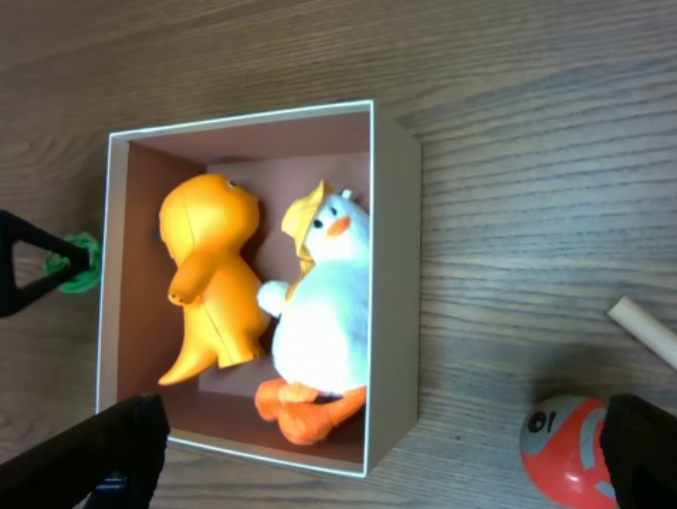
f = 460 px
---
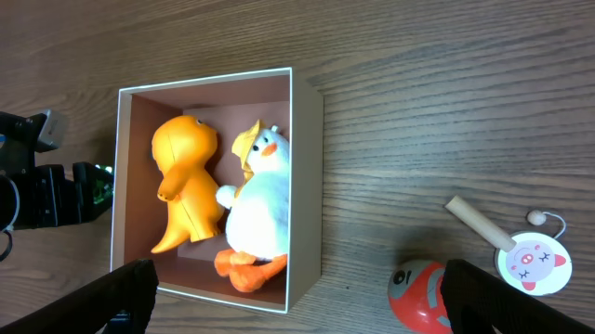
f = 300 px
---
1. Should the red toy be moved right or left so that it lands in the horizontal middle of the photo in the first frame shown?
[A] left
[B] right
[A]
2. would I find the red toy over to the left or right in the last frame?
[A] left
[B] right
[B]
